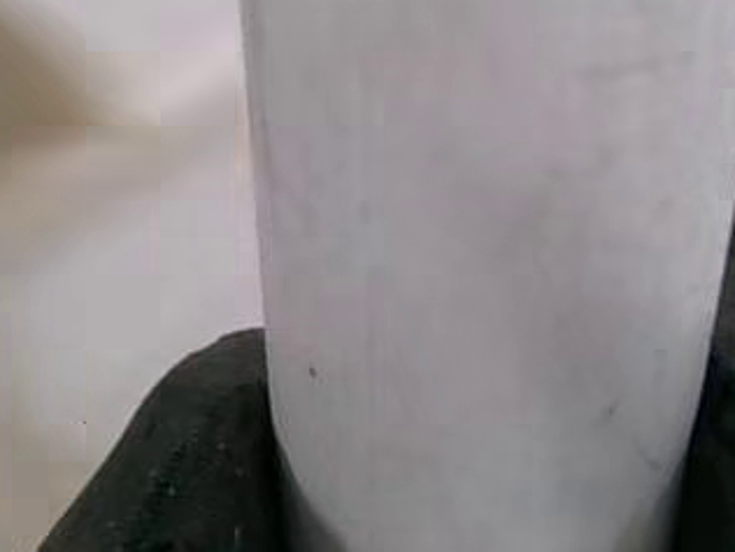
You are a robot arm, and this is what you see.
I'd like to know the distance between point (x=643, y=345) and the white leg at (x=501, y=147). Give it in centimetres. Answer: Best guess: 2 cm.
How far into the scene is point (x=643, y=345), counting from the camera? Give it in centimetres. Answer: Its depth is about 6 cm.
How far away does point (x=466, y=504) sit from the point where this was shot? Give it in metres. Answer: Roughly 0.07 m.
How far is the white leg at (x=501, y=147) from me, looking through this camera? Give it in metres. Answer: About 0.06 m from the camera.
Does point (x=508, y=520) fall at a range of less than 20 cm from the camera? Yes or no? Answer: Yes
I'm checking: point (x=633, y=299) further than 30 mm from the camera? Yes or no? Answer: Yes
